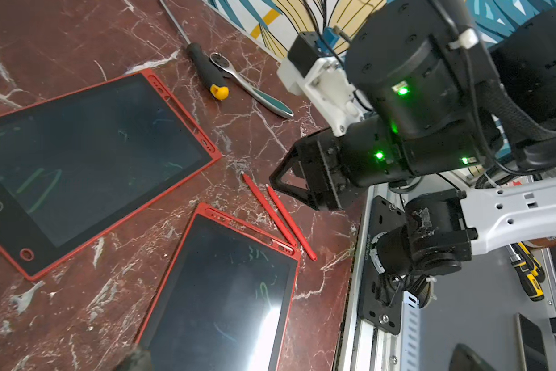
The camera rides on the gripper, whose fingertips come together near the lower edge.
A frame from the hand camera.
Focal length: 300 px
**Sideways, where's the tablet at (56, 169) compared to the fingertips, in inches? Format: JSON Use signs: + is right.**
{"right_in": -9.3}

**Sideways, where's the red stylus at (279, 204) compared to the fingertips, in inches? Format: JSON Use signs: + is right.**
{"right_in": -1.1}

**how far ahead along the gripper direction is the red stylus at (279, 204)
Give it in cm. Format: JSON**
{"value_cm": 29.7}

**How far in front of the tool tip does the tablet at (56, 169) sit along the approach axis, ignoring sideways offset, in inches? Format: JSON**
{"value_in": 8.1}

